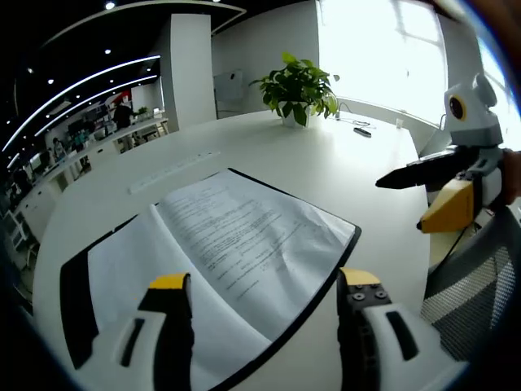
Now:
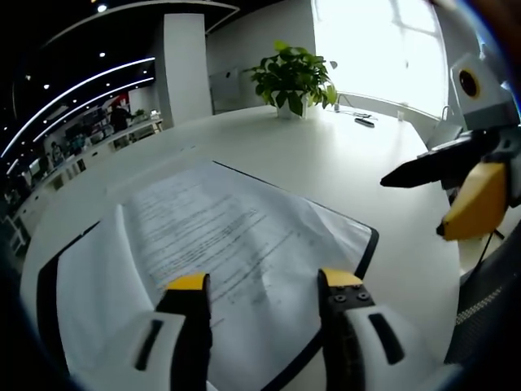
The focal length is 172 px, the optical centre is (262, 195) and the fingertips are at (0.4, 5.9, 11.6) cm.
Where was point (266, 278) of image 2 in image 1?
[285, 256]
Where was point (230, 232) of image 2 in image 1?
[257, 226]
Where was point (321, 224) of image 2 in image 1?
[320, 219]
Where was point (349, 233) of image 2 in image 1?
[340, 227]
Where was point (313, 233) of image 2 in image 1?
[315, 224]
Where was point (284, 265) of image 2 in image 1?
[296, 246]
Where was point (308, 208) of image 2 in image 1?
[311, 209]
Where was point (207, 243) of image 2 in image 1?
[240, 233]
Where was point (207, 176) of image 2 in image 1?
[230, 183]
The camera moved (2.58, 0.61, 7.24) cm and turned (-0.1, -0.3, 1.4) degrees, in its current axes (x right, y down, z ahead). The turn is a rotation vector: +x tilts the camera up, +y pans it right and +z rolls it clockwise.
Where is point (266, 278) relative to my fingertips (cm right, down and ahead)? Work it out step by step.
Match in image 1: (285, 256)
Lens distortion: too large to triangulate
Depth by eye: about 11.8 cm
Right of the camera: about 0.3 cm
Down from the camera: about 6.3 cm
Offset = (right, down, depth) - fingertips = (0.3, 6.3, 11.8) - (0.4, 5.9, 11.6) = (-0.1, 0.4, 0.2) cm
Would the fingertips close on that exact spot? yes
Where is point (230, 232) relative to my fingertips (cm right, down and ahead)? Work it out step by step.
Match in image 1: (257, 226)
Lens distortion: small
With the camera's turn undone = (257, 226) rotated by (0.1, 0.3, -1.4) degrees = (259, 226)
Disparity in x = 259 - 230 = 29 px
Pixels from centre = 259 - 262 = -3 px
Depth = (focal length * move right - pixels from centre * move ahead) / disparity = (172 * 2.58 - (-3) * 7.24) / 29 = (443.76 - (-21.72)) / 29 = 465.48 / 29 = 16.1 cm
Right of the camera: about -3.1 cm
Down from the camera: about 3.6 cm
Offset = (right, down, depth) - fingertips = (-3.1, 3.6, 16.1) - (0.4, 5.9, 11.6) = (-3.5, -2.3, 4.5) cm
Would the fingertips close on that exact spot? no
